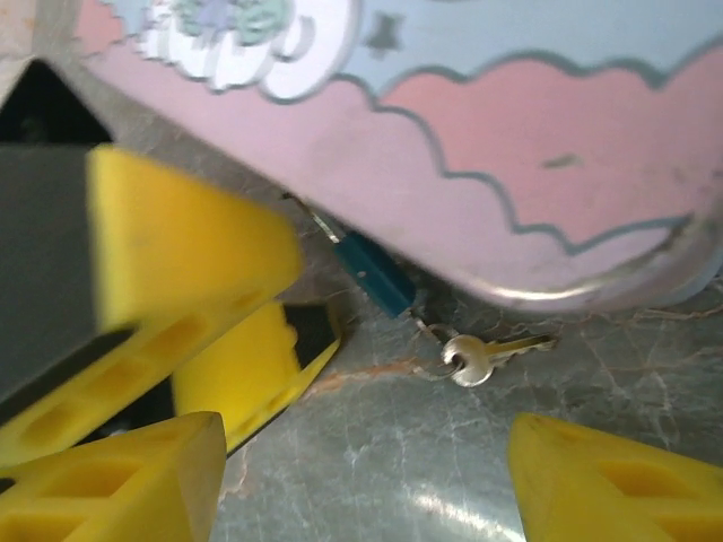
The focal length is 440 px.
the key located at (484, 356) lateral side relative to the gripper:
Right.
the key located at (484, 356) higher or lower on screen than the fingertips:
Higher.
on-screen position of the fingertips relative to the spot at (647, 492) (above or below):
Above.
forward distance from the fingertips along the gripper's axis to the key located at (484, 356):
0.02 meters.
